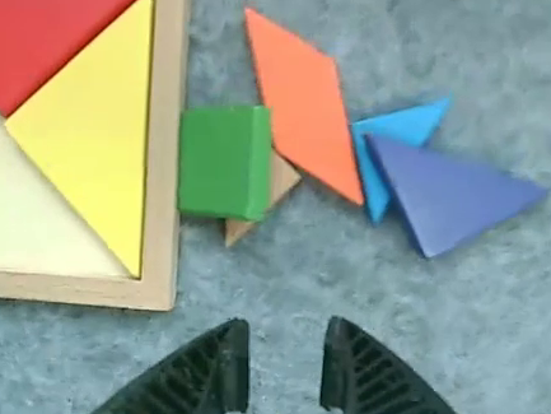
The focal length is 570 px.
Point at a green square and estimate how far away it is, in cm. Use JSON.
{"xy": [227, 159], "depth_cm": 18.5}
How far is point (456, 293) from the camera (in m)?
0.204
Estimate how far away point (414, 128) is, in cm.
19.3
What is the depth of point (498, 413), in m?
0.206
